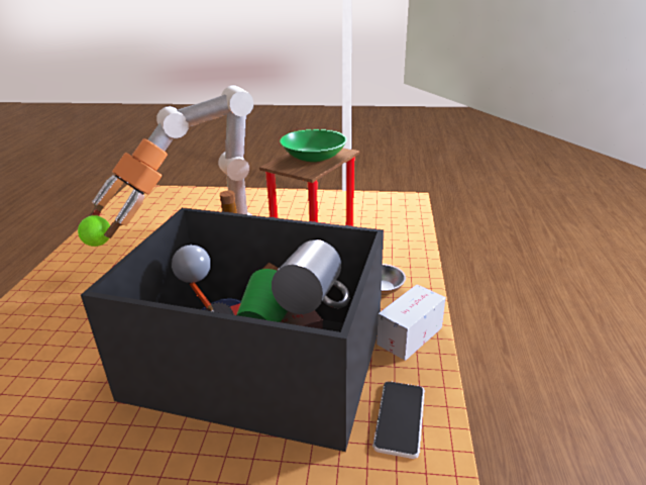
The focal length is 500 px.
- the box at pixel <410, 321> distance from viewpoint: 0.893 m
- camera-to-mug at pixel <309, 279> distance: 0.750 m
- lens-to-bowl at pixel <313, 142> distance: 1.222 m
